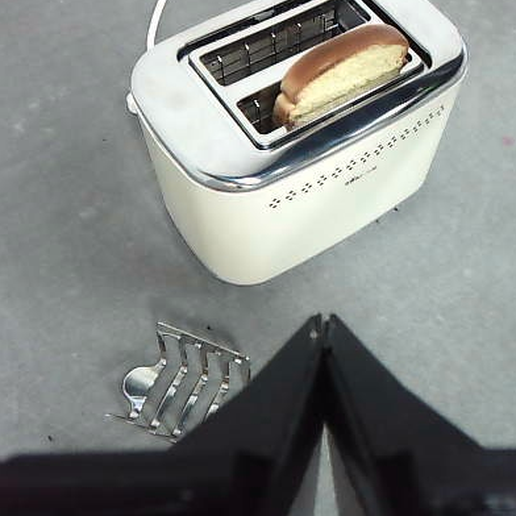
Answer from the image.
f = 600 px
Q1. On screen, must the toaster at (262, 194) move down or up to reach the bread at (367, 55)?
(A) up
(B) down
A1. A

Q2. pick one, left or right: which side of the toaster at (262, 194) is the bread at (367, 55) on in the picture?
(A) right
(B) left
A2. A

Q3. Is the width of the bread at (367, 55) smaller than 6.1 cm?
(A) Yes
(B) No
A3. A

